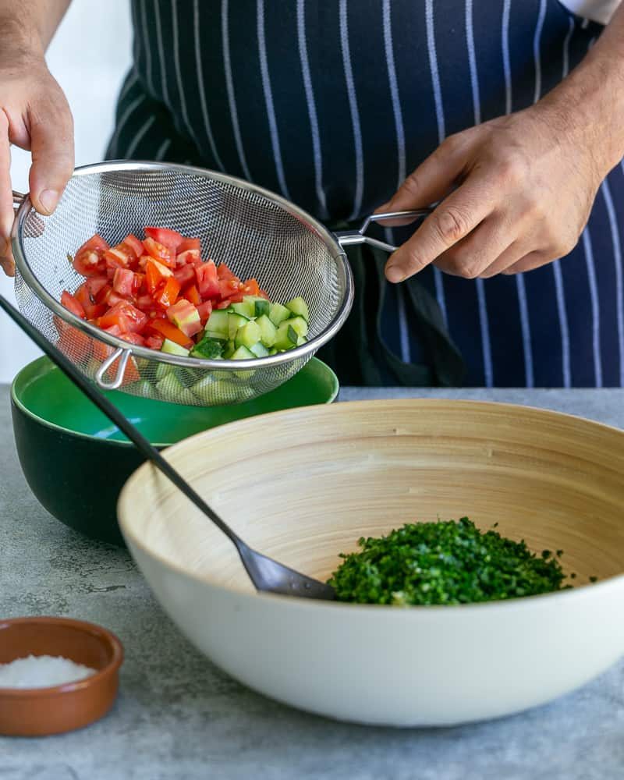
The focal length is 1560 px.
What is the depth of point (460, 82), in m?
1.176
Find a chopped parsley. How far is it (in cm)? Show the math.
Position in the image: (445, 566)
Edge pixels: (333, 573), (560, 564)
Span in pixels = sqrt((560 - 333)**2 + (573 - 564)**2) = 227 px
Real span ~ 11.4 cm
Distance = focal length * real span / span in pixels = 1560 * 11.4 / 227 = 78.3 cm
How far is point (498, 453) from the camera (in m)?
0.883
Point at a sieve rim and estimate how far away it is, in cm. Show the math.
Position in the image: (179, 359)
Edge pixels: (13, 242), (352, 298)
Span in pixels = sqrt((352 - 13)**2 + (298 - 242)**2) = 344 px
Real span ~ 21.6 cm
Distance = focal length * real span / span in pixels = 1560 * 21.6 / 344 = 98.0 cm
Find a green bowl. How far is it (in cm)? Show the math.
Position in the image: (97, 446)
Edge pixels: (20, 460), (336, 388)
Span in pixels = sqrt((336 - 20)**2 + (460 - 388)**2) = 324 px
Real span ~ 18.9 cm
Distance = focal length * real span / span in pixels = 1560 * 18.9 / 324 = 91.0 cm
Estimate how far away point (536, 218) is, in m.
1.064
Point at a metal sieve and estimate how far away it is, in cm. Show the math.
Position in the image: (221, 236)
Edge pixels: (15, 258), (393, 249)
Span in pixels = sqrt((393 - 15)**2 + (258 - 249)**2) = 378 px
Real span ~ 25.9 cm
Distance = focal length * real span / span in pixels = 1560 * 25.9 / 378 = 106.9 cm
